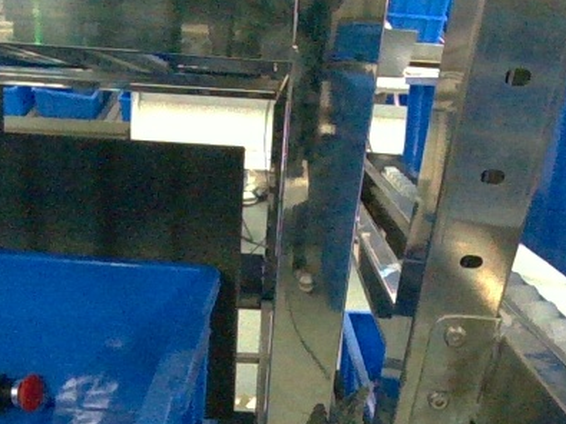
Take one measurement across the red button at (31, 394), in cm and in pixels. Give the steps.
Real span ≈ 3.6 cm
Edge pixels: (31, 374), (31, 410)
Span in the image = 410 - 374 = 36 px
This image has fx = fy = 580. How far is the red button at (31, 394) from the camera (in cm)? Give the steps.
Depth = focal length · real span / span in the image = 580 · 3.6 / 36 = 58.0 cm
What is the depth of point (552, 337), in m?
0.430
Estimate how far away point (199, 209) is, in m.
0.546
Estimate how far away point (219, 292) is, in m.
0.576
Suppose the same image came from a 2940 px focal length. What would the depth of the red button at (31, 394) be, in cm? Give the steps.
Depth = focal length · real span / span in the image = 2940 · 3.6 / 36 = 294.0 cm
